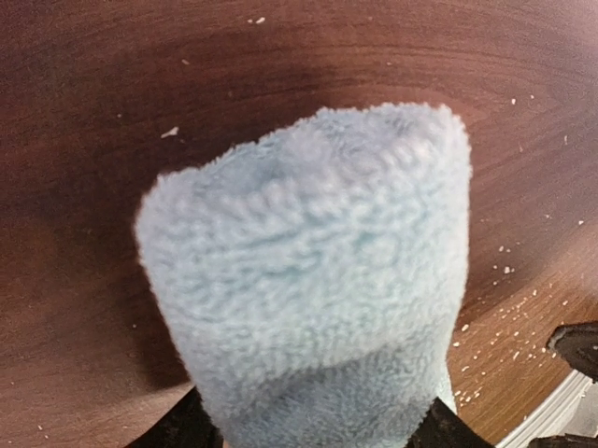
> Farther one, the point at [115, 172] or the point at [480, 169]?
(A) the point at [480, 169] (B) the point at [115, 172]
A
> Less than 9 centimetres between the lens and the point at [518, 375]?
(A) Yes (B) No
B
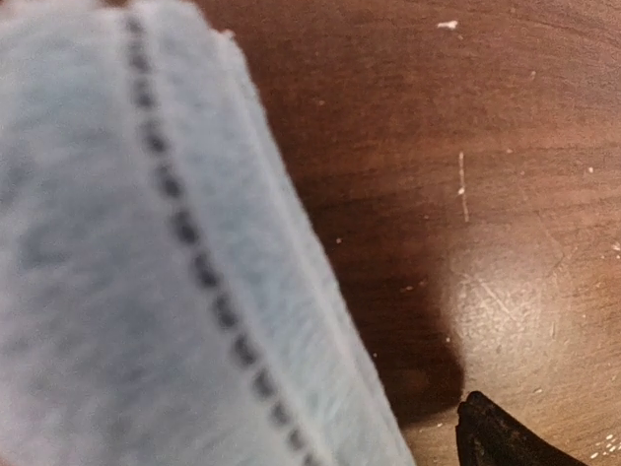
> Less than 7 centimetres between the lens and the point at [548, 385]?
(A) Yes (B) No
B
